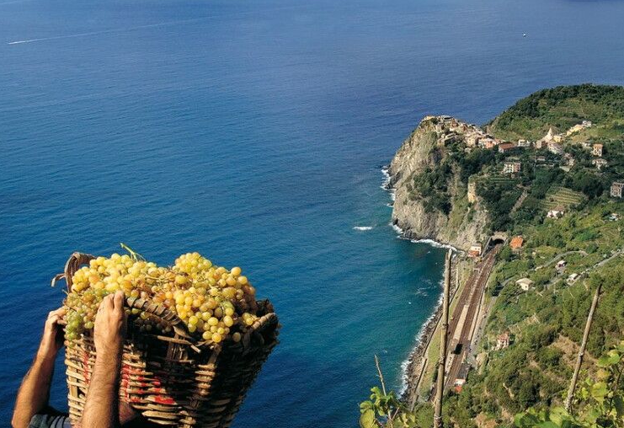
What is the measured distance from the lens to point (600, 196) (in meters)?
49.9

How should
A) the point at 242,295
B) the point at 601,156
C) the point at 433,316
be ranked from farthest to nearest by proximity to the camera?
the point at 601,156, the point at 433,316, the point at 242,295

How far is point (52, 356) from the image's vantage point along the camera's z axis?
2829 millimetres

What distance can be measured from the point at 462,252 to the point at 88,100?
37.8m

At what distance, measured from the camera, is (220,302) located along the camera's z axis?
2565 mm

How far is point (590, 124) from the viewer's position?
214 feet

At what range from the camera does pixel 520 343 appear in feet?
102

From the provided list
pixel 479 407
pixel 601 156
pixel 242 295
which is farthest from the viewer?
pixel 601 156

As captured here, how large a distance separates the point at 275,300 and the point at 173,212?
11108 mm

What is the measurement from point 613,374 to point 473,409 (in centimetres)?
2548

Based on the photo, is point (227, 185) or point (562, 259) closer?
point (562, 259)

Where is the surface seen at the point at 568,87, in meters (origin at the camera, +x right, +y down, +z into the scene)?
(24.17, -11.95, 72.74)

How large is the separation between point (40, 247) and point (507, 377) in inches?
1033

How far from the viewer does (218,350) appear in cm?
250

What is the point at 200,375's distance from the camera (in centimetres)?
256

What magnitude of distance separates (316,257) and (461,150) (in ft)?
49.3

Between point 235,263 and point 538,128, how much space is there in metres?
33.8

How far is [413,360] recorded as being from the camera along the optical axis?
38.0 meters

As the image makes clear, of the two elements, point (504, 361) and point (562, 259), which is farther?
point (562, 259)

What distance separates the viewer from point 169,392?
2.63m

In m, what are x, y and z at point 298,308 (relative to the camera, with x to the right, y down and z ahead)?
(-0.60, 4.90, 42.26)

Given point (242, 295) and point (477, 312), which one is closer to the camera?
point (242, 295)

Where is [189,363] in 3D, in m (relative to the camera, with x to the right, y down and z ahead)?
(-0.37, 0.46, 2.54)
